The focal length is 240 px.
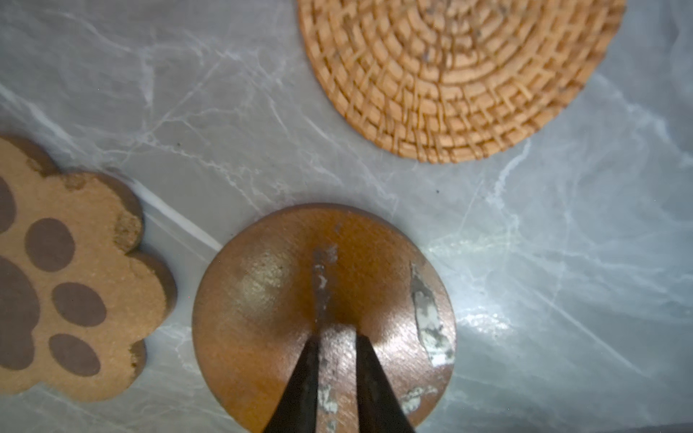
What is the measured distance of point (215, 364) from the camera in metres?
0.104

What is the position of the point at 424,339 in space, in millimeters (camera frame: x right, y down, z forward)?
(35, 48, 97)

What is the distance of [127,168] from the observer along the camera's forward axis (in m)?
0.100

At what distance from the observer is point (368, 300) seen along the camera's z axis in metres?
0.095

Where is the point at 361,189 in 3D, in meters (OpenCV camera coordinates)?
(0.010, -0.009, 0.098)

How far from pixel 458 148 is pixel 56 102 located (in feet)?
0.517

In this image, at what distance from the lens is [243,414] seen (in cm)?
10.9

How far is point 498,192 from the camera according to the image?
0.096 m

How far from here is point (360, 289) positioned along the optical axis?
94 mm

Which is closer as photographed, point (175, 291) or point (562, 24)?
point (562, 24)

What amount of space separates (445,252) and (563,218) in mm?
47

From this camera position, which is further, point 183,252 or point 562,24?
point 183,252

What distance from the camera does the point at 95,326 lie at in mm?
109

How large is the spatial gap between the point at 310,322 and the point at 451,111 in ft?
0.302

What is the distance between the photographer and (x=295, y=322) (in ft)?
0.323

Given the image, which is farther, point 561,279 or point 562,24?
point 561,279

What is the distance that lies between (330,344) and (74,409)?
5.79 inches

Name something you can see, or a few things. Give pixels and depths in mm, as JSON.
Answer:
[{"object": "brown disc", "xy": [322, 285], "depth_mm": 95}]
